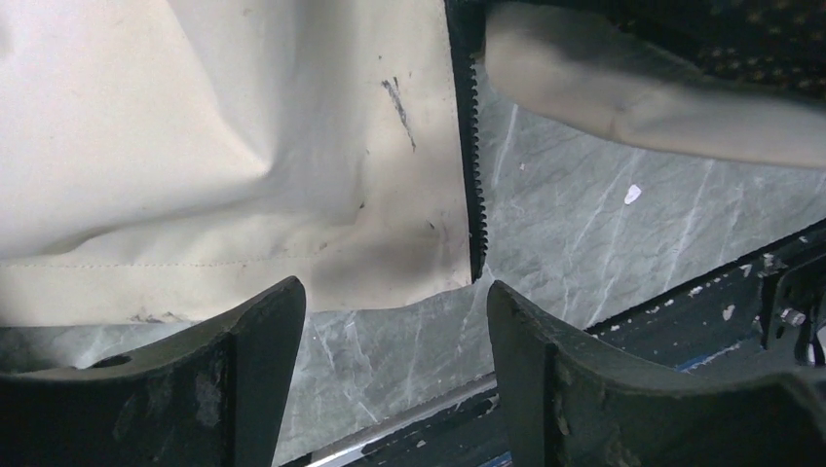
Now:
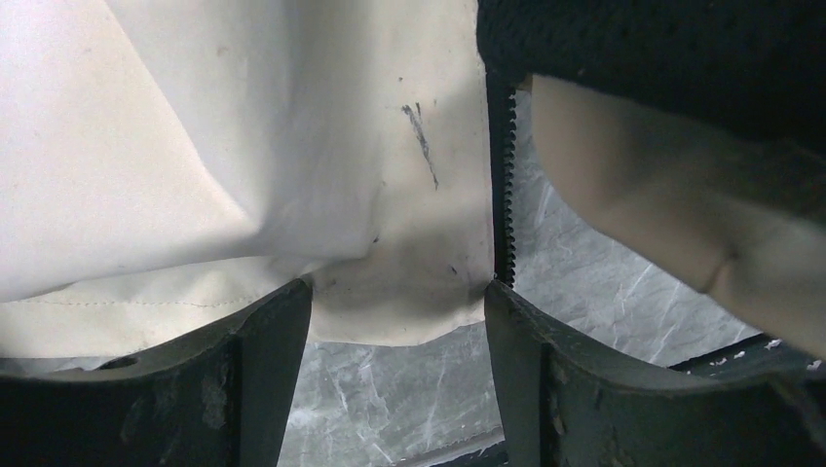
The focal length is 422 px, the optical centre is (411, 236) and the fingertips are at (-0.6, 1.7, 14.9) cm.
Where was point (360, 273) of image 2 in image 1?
[348, 237]
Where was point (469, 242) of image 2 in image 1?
[444, 199]
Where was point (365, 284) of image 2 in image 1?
[353, 247]
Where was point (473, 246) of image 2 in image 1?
[448, 203]
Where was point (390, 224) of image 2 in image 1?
[374, 190]
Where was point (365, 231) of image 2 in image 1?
[353, 196]
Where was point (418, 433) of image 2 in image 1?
[399, 390]
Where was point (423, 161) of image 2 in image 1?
[401, 128]
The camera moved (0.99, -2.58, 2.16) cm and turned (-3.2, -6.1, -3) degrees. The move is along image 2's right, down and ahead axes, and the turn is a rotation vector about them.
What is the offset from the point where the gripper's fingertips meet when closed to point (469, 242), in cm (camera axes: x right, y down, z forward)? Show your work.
In image 1: (444, 199)
Lens distortion: small
With the camera's turn undone = (444, 199) rotated by (3.2, 6.1, 3) degrees = (493, 177)
Shift in y = 177 - 242 = -65 px
Pixels from centre = 177 - 236 = -59 px
Depth = (focal length * move down - pixels from centre * move ahead) / shift = (422 * (-2.58) - (-59) * 2.16) / (-65) = (-1088.76 - (-127.44)) / (-65) = -961.32 / (-65) = 14.8 cm
Right of the camera = (x - centre x) * depth / focal length = (469 - 411) * 14.8 / 422 = 2.0 cm
Down from the camera = (y - centre y) * depth / focal length = (242 - 236) * 14.8 / 422 = 0.2 cm
Offset = (right, down, depth) - fingertips = (2.0, 0.2, 14.8) - (-0.6, 1.7, 14.9) = (2.6, -1.5, -0.1) cm
Between the fingers? maybe
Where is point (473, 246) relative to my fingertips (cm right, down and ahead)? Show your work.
In image 1: (448, 203)
Lens distortion: small
With the camera's turn undone = (448, 203) rotated by (3.2, 6.1, 3) degrees = (497, 182)
Shift in y = 182 - 246 = -64 px
Pixels from centre = 182 - 236 = -54 px
Depth = (focal length * move down - pixels from centre * move ahead) / shift = (422 * (-2.58) - (-54) * 2.16) / (-64) = (-1088.76 - (-116.64)) / (-64) = -972.12 / (-64) = 15.2 cm
Right of the camera = (x - centre x) * depth / focal length = (473 - 411) * 15.2 / 422 = 2.2 cm
Down from the camera = (y - centre y) * depth / focal length = (246 - 236) * 15.2 / 422 = 0.4 cm
Offset = (right, down, depth) - fingertips = (2.2, 0.4, 15.2) - (-0.6, 1.7, 14.9) = (2.8, -1.3, 0.3) cm
Between the fingers? maybe
